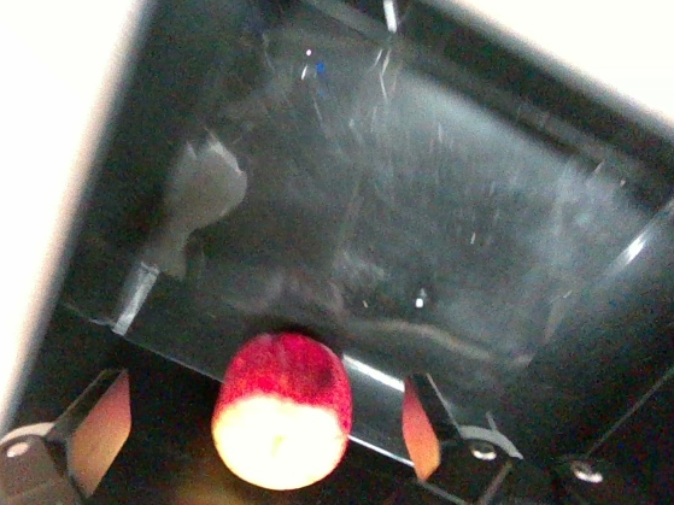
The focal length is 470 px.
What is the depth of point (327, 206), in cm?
25.0
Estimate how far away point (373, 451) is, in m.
0.304
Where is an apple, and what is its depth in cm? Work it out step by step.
Pixel: (282, 411)
Edges: (220, 394), (350, 429)
Size in pixels = √((350 - 220)² + (429 - 394)²) = 135 px
Real size ≈ 6.8 cm
Depth = focal length × real size / size in pixels = 470 × 6.8 / 135 = 23.7 cm
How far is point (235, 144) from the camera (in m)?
0.242
